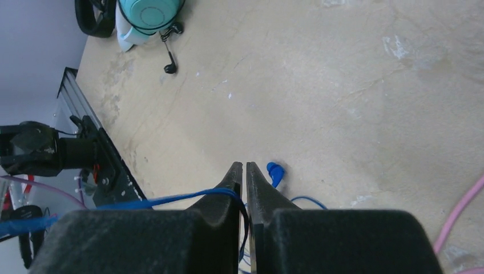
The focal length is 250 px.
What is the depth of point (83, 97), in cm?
59.0
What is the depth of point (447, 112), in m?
0.184
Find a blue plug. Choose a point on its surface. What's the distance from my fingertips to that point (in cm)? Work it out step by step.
Where the fingertips would meet: at (243, 166), depth ≈ 15.0 cm
Blue plug: at (276, 170), depth ≈ 25.4 cm
Forward = object depth - fingertip depth = 25.4 - 15.0 = 10.4 cm
Right of the fingertips ≈ 3.2 cm
Down from the fingertips ≈ 1.5 cm
Straight-line distance = √(forward² + right² + down²) = √(10.4² + 3.2² + 1.5²) = 11.0 cm
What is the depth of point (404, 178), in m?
0.199
